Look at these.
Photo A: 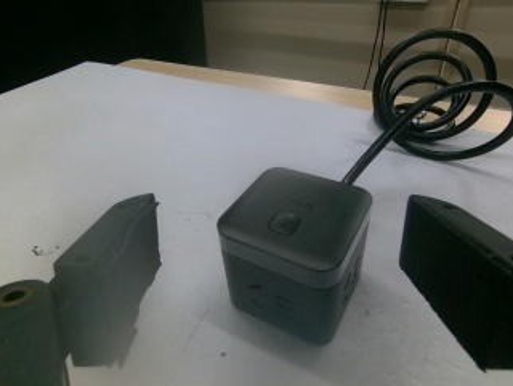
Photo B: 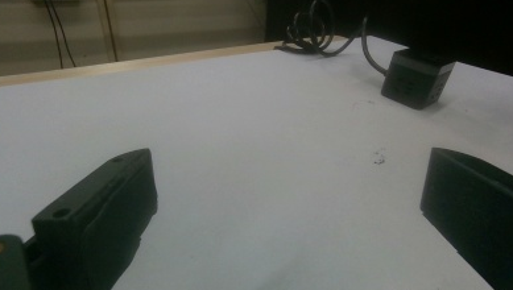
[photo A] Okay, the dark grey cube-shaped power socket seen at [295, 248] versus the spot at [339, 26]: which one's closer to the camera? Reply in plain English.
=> The dark grey cube-shaped power socket seen at [295, 248] is in front.
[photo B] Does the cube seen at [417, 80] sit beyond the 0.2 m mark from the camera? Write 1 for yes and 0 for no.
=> 1
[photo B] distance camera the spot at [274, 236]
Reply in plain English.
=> Estimated at 0.181 m.
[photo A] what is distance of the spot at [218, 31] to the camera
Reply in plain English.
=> 1.642 m from the camera.
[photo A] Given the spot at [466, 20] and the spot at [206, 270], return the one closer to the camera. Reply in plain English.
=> The nearer one is the spot at [206, 270].
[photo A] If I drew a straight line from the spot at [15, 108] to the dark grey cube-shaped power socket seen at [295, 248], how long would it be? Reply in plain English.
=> About 0.472 m apart.
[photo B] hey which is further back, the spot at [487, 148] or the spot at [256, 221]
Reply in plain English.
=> The spot at [487, 148] is farther.
